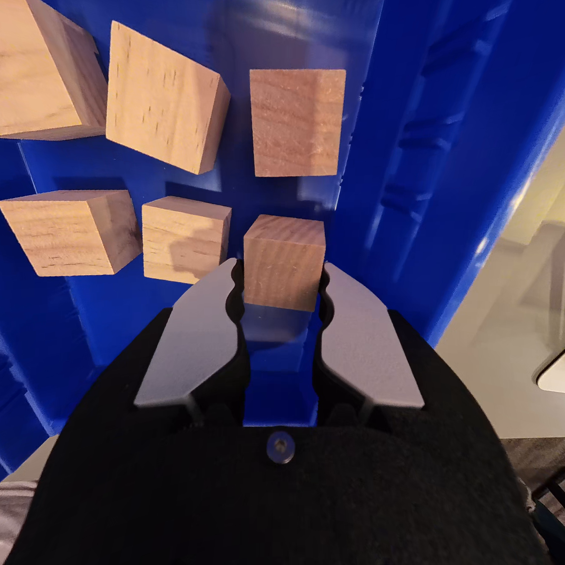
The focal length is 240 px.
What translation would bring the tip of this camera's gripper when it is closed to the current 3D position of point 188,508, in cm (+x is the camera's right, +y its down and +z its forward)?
(-1.6, 4.9, -10.2)

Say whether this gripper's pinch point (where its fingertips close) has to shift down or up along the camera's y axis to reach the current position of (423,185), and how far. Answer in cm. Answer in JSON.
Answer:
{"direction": "up", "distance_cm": 2.5}

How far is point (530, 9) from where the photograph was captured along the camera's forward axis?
5.6cm

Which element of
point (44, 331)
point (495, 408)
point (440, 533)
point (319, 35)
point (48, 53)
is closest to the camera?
point (440, 533)

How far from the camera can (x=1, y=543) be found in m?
0.293

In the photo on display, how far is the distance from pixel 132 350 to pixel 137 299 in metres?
0.124

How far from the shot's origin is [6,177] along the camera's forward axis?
124 mm

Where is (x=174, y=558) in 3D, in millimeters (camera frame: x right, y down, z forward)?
(-16, 42, 36)

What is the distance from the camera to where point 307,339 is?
0.204 metres

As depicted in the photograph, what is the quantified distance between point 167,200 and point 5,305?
0.106 metres

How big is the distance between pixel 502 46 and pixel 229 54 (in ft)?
0.371

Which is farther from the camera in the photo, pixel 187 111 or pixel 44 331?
pixel 44 331

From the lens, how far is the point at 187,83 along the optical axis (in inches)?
3.62

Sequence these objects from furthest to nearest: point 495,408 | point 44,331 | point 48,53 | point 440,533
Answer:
point 495,408, point 44,331, point 48,53, point 440,533

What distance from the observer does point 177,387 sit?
0.207ft

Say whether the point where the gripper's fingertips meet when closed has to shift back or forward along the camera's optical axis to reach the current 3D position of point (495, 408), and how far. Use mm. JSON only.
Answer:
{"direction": "forward", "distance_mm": 203}

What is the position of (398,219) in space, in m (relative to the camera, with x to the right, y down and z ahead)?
(0.048, -0.026, 0.099)

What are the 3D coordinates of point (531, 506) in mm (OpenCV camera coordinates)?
(1928, 1741, 1839)

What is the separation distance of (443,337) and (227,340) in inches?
8.97

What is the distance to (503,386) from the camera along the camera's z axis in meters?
0.323

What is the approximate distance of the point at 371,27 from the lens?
116 millimetres

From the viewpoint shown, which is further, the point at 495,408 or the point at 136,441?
the point at 495,408

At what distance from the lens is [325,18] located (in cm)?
11.4

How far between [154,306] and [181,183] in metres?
0.096

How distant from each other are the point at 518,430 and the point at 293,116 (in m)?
0.559

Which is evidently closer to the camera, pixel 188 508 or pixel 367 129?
pixel 188 508

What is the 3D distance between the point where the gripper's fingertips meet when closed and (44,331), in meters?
0.162
